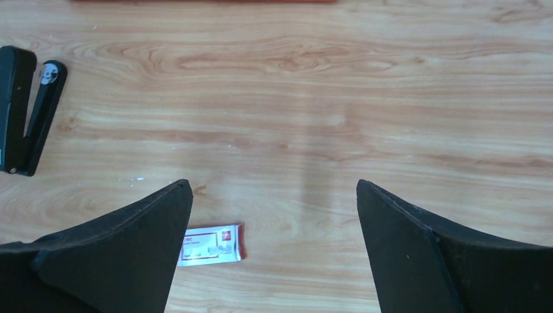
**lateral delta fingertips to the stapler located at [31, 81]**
left by 28.3 centimeters

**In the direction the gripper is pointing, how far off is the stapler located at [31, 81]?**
roughly 19.6 centimeters

